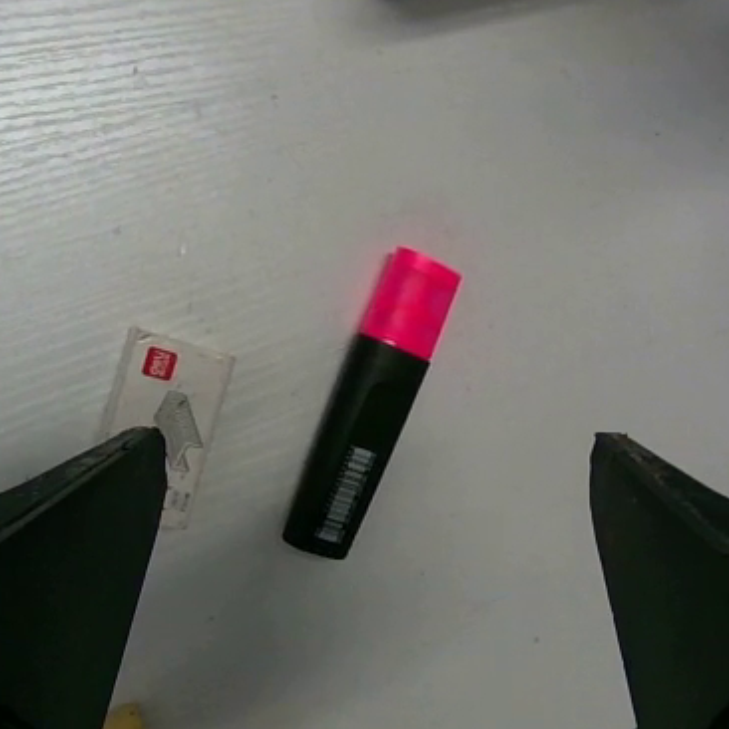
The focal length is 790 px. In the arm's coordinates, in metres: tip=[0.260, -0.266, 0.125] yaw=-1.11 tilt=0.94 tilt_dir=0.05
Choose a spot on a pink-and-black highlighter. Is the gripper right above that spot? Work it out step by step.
Pink-and-black highlighter: at (391, 351)
Going straight down, the gripper lands at: (229, 400)
Error right in the image ≈ 0.054 m
Error up in the image ≈ 0.014 m
Image right, in the arm's axes = (cos(yaw), sin(yaw)) = (cos(-1.11), sin(-1.11)) = (0.445, -0.896)
Image up, in the arm's axes = (-sin(yaw), cos(yaw)) = (0.896, 0.445)
Move = error right × image right + error up × image up = 0.054 × (0.445, -0.896) + 0.014 × (0.896, 0.445) = (0.037, -0.042) m
Target = tip + move = (0.260, -0.266) + (0.037, -0.042) = (0.297, -0.308) m
Length of the move = √(0.037² + (-0.042)²) = 0.056 m
Lined up (within 0.02 m)? 0.056 ≥ 0.02, so no
